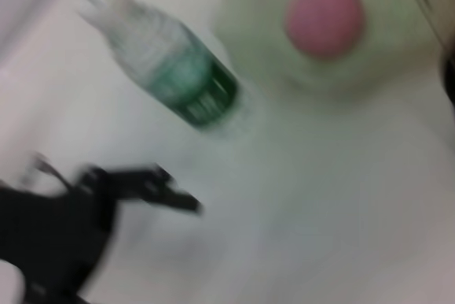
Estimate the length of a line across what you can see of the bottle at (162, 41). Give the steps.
True size ≈ 5.6 cm
Edges: (131, 79), (180, 21)
Size in pixels = √((180 − 131)² + (79 − 21)²) = 76 px
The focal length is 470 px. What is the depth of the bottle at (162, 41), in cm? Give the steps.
Distance = focal length × true size ÷ size in pixels = 470 × 5.6 ÷ 76 = 34.6 cm
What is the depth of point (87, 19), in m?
0.309
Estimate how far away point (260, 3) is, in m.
0.467
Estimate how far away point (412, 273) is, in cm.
31.0
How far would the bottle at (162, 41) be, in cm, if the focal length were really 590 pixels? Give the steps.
Distance = focal length × true size ÷ size in pixels = 590 × 5.6 ÷ 76 = 43.5 cm
